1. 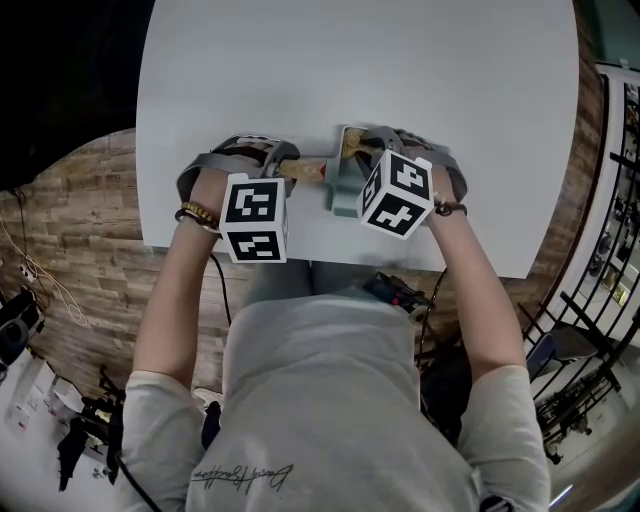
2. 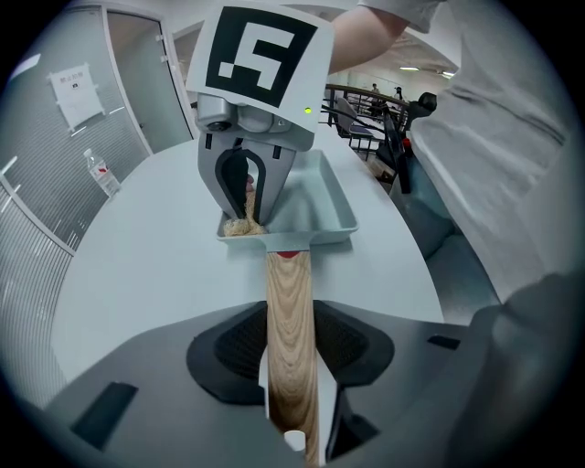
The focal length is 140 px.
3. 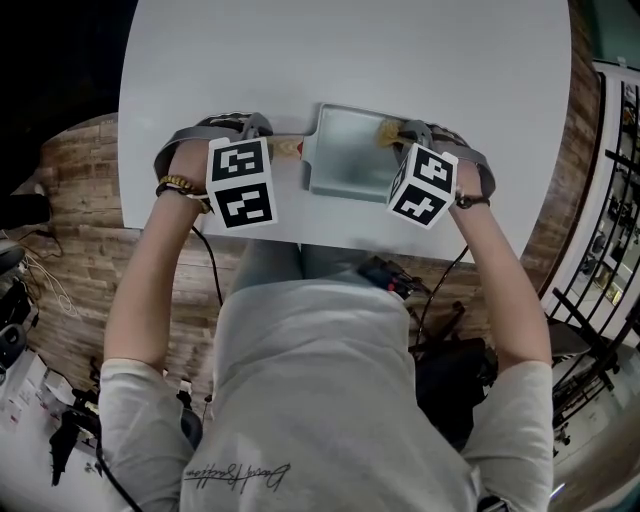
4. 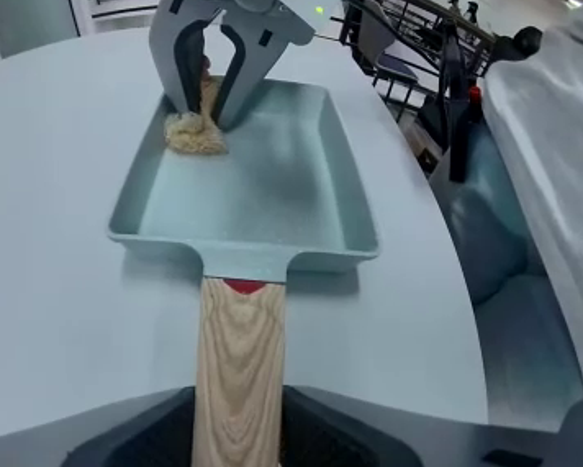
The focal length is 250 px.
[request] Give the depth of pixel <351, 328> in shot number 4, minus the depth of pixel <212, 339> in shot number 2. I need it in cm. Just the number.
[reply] 10.5
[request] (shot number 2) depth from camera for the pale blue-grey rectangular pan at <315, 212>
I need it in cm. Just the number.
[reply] 20.4
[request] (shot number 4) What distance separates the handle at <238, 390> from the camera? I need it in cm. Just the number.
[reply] 8.6
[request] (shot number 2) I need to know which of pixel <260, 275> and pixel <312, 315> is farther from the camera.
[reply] pixel <260, 275>
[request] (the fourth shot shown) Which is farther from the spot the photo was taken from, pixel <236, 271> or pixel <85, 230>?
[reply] pixel <85, 230>
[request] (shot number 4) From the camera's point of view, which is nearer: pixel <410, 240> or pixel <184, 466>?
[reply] pixel <184, 466>
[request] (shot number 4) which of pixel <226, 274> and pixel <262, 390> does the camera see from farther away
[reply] pixel <226, 274>
